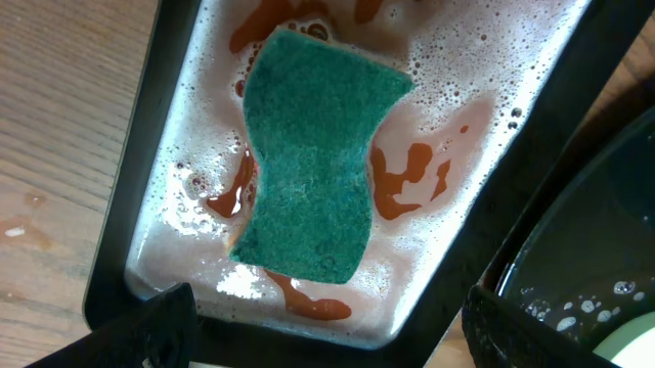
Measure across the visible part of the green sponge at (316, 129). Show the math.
Real span: about 11.5 cm
Opposite edges: (275, 272), (340, 49)
Apparent span = sqrt((340 - 275)^2 + (272 - 49)^2) = 232 px
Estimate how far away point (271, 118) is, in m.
0.150
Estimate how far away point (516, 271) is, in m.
0.213
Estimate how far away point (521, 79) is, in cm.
17.9
